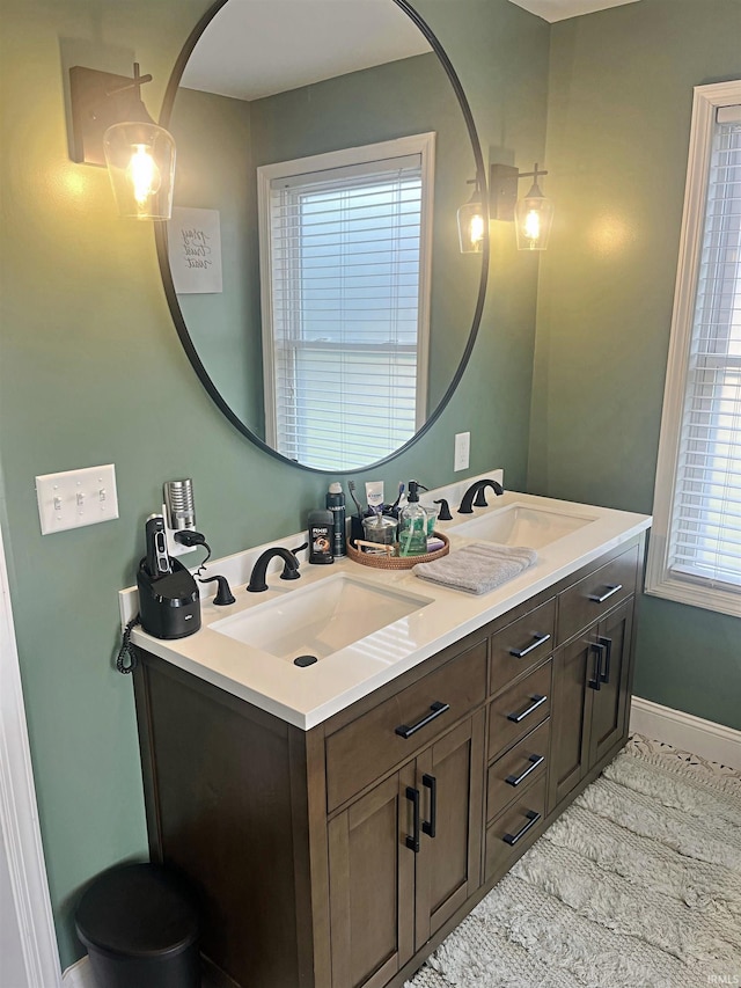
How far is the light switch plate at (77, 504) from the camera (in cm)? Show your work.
Edges: (37, 506), (117, 493)
Actual span ≈ 16.0 cm
Apparent span = sqrt((117 - 37)^2 + (506 - 493)^2) = 81 px
Focal length ≈ 760 px
Depth = focal length * actual span / apparent span = 760 * 16.0 / 81 = 150.1 cm
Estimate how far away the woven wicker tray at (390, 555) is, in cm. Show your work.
Edges: (347, 557), (450, 545)
Actual span ≈ 27.0 cm
Apparent span = sqrt((450 - 347)^2 + (557 - 545)^2) = 104 px
Depth = focal length * actual span / apparent span = 760 * 27.0 / 104 = 197.3 cm
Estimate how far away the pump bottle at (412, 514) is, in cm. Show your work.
Edges: (413, 481), (412, 556)
Actual span ≈ 20.5 cm
Apparent span = sqrt((413 - 412)^2 + (556 - 481)^2) = 75 px
Depth = focal length * actual span / apparent span = 760 * 20.5 / 75 = 207.7 cm
